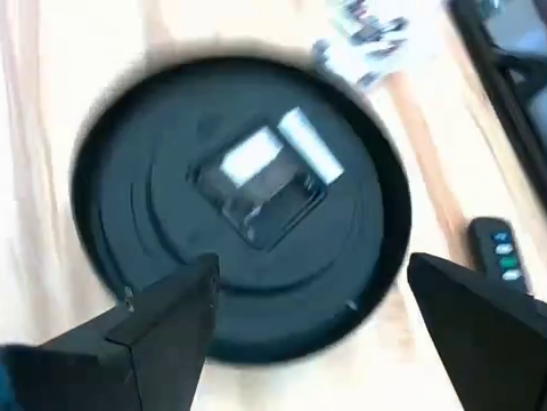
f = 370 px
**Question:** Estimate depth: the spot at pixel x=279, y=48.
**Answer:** I'd say 32.5cm.

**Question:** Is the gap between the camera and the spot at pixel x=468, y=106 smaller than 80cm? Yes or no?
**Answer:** yes

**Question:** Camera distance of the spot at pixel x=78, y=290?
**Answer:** Looks like 21.4cm.

